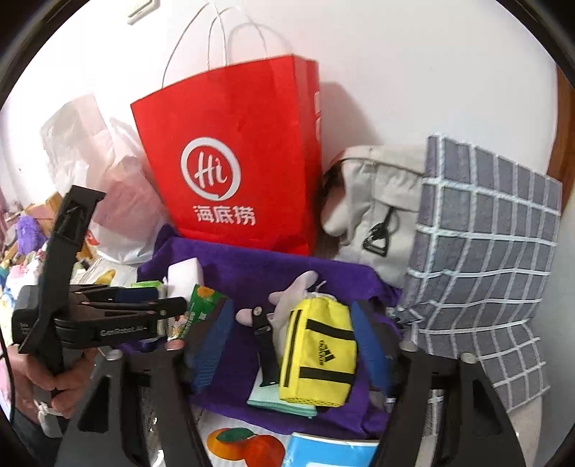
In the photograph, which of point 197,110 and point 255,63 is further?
point 197,110

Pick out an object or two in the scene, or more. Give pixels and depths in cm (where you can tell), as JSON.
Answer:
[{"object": "yellow pouch", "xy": [318, 354], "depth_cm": 18.4}, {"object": "grey checked cushion", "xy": [485, 259]}, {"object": "beige bag", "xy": [373, 204], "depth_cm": 24.5}, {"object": "mint cloth", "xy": [276, 398]}, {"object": "red paper bag", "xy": [237, 169], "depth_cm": 23.4}]

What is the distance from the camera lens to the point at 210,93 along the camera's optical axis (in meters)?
0.18

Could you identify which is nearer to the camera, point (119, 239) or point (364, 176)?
point (364, 176)

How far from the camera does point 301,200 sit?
249mm

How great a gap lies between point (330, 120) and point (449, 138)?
18.9cm

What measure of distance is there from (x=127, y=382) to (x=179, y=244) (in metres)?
0.32

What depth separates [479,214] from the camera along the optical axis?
15.1cm

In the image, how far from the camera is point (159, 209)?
13.31 inches

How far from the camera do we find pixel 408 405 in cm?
4.4

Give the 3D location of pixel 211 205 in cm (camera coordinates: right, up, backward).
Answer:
(-10.8, 5.2, -28.0)

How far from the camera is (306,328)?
0.20m

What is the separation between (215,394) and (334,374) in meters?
0.13

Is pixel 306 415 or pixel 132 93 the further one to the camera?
pixel 132 93

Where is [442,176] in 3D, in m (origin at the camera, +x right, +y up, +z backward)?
(0.128, 0.058, -0.150)

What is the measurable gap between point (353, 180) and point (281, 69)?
14.2 cm

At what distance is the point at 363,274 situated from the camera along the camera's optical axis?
263mm

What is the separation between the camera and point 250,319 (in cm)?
23.9
